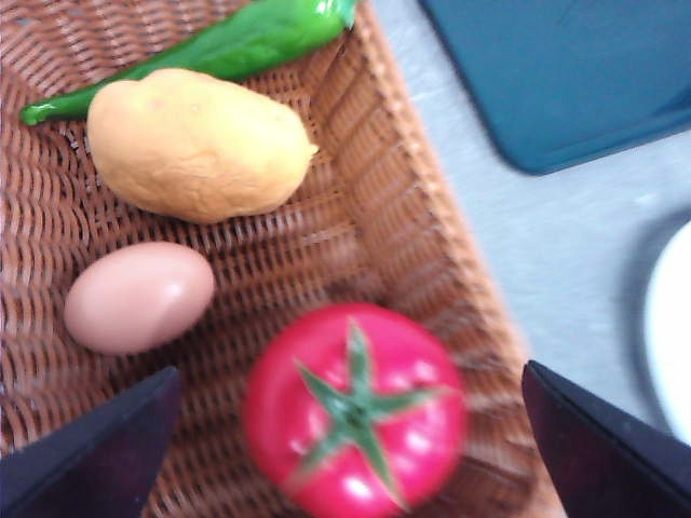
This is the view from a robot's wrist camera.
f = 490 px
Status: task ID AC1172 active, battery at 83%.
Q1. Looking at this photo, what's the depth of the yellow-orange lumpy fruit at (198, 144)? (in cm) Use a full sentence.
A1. The camera is separated from the yellow-orange lumpy fruit at (198, 144) by 20.1 centimetres.

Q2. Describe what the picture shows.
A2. A brown woven basket holds a green pepper, a lumpy yellow-orange item, an egg and a red tomato, with a dark blue object and part of a white object on the grey surface beside it.

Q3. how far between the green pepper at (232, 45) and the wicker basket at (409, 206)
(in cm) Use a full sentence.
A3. The segment joining the green pepper at (232, 45) and the wicker basket at (409, 206) has a length of 11.7 centimetres.

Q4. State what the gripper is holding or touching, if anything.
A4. The gripper doesn't appear to be holding anything.

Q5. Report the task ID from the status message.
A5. The task ID is AC1172.

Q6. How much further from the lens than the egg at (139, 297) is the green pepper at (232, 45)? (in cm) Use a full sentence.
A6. Depth-wise, the green pepper at (232, 45) exceeds the egg at (139, 297) by 3.9 centimetres.

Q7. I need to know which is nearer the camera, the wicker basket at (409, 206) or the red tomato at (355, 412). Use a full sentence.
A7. Of the wicker basket at (409, 206) and the red tomato at (355, 412), the camera is closer to the red tomato.

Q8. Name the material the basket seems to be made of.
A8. Brown woven wicker

